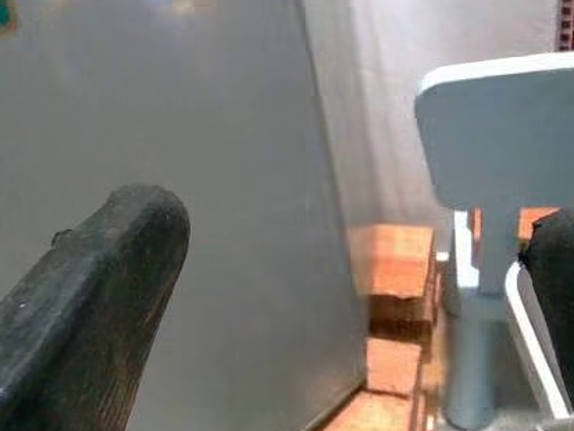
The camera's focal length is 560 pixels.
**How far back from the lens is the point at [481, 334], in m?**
0.844

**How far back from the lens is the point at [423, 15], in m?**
0.912

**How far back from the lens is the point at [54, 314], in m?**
0.066

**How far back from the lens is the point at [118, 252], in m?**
0.078

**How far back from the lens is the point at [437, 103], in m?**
0.606

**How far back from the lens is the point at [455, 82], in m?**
0.587

